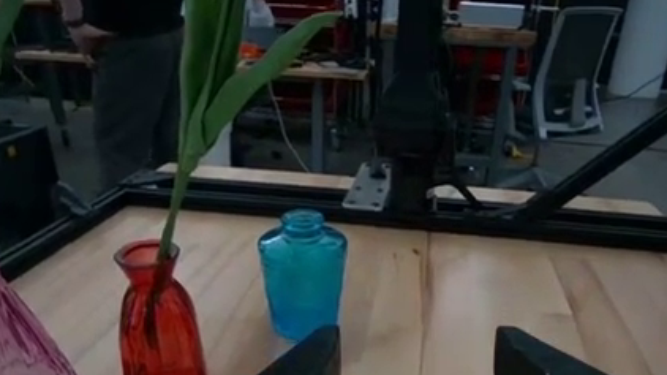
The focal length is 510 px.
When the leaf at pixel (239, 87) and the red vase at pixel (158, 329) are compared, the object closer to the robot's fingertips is the leaf.
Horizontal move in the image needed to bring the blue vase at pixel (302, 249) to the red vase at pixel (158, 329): left.
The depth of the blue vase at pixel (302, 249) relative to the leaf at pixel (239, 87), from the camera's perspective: farther.
